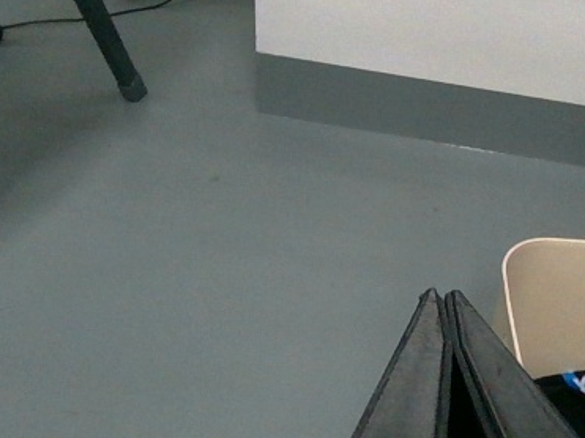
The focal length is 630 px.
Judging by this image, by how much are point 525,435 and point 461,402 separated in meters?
0.013

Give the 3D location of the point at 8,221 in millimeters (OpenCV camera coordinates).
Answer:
(-408, 2, 973)

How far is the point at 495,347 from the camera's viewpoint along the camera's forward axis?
0.268ft

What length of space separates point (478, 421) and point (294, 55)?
43.40 inches

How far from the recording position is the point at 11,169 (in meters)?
1.077

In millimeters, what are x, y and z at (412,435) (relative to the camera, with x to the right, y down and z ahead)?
(13, 23, 67)

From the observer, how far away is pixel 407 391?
0.073 metres

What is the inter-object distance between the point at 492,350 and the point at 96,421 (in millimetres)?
697

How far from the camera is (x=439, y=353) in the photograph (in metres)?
0.080

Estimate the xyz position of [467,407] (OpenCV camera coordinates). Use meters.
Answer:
(0.021, 0.023, 0.075)

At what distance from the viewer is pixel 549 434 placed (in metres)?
0.066

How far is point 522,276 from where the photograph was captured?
0.584m

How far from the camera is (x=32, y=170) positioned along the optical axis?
1073 mm

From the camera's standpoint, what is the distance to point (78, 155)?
43.82 inches

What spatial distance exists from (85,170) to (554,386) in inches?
31.09

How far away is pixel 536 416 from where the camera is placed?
0.225 feet
